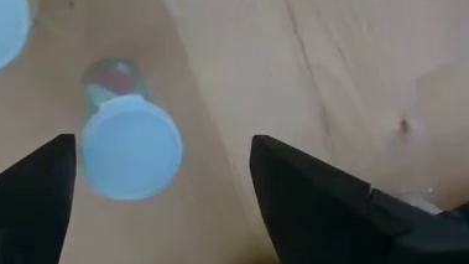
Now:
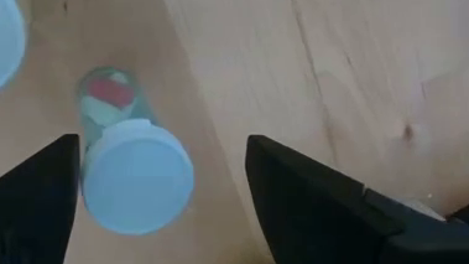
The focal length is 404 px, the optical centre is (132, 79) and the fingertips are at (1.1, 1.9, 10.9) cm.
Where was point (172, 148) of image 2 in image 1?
[162, 121]
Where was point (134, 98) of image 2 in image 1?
[135, 86]
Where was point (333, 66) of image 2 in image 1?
[326, 59]
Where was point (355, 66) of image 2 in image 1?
[348, 60]
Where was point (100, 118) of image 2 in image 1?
[101, 100]
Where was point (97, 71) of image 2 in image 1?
[101, 61]
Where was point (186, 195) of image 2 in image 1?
[176, 165]
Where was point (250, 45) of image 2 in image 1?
[245, 38]
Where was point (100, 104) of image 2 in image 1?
[103, 91]
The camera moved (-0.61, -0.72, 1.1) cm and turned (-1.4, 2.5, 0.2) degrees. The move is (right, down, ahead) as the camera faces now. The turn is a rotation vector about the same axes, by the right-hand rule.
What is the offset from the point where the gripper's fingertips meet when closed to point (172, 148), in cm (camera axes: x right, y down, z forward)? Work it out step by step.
In image 1: (162, 121)
Lens distortion: small
Corrected for the turn = (162, 121) rotated by (1.4, -2.5, -0.2) degrees = (144, 111)
Disparity in y = 111 - 148 = -37 px
Pixels from centre = 111 - 79 = 32 px
Depth = (focal length × move down - pixels from centre × move ahead) / disparity = (404 × (-0.72) - 32 × 1.1) / (-37) = (-290.88 - 35.2) / (-37) = -326.08 / (-37) = 8.8 cm
Right of the camera = (x - centre x) × depth / focal length = (172 - 132) × 8.8 / 404 = 0.9 cm
Down from the camera = (y - centre y) × depth / focal length = (148 - 79) × 8.8 / 404 = 1.5 cm
From the fingertips = (right, down, depth) - fingertips = (0.9, 1.5, 8.8) - (1.1, 1.9, 10.9) = (-0.2, -0.4, -2.1) cm
Between the fingers? maybe
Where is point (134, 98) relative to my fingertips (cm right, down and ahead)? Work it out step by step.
In image 1: (135, 86)
Lens distortion: small
Corrected for the turn = (135, 86) rotated by (1.4, -2.5, -0.2) degrees = (117, 76)
Disparity in y = 76 - 98 = -22 px
Pixels from centre = 76 - 79 = -3 px
Depth = (focal length × move down - pixels from centre × move ahead) / disparity = (404 × (-0.72) - (-3) × 1.1) / (-22) = (-290.88 - (-3.3)) / (-22) = -287.58 / (-22) = 13.1 cm
Right of the camera = (x - centre x) × depth / focal length = (134 - 132) × 13.1 / 404 = 0.1 cm
Down from the camera = (y - centre y) × depth / focal length = (98 - 79) × 13.1 / 404 = 0.6 cm
From the fingertips = (right, down, depth) - fingertips = (0.1, 0.6, 13.1) - (1.1, 1.9, 10.9) = (-1.0, -1.3, 2.2) cm
Between the fingers? no
